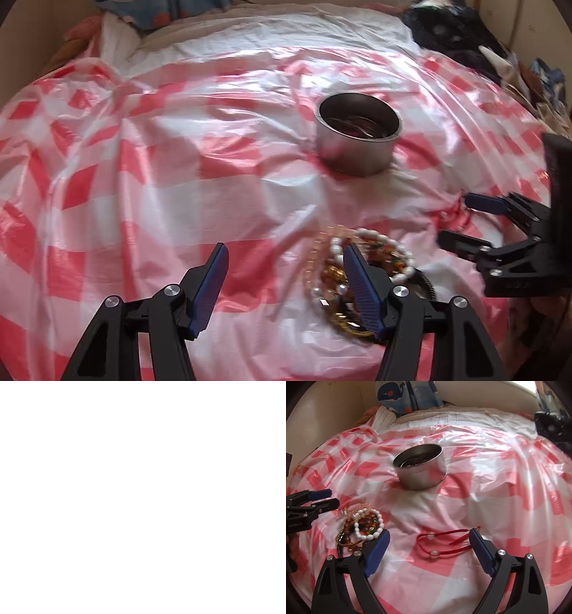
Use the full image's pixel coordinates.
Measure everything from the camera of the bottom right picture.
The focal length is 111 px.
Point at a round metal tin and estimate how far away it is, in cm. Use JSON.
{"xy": [420, 470], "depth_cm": 16.5}
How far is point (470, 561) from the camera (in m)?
0.095
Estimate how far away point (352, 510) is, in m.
0.173
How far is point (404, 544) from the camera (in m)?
0.129
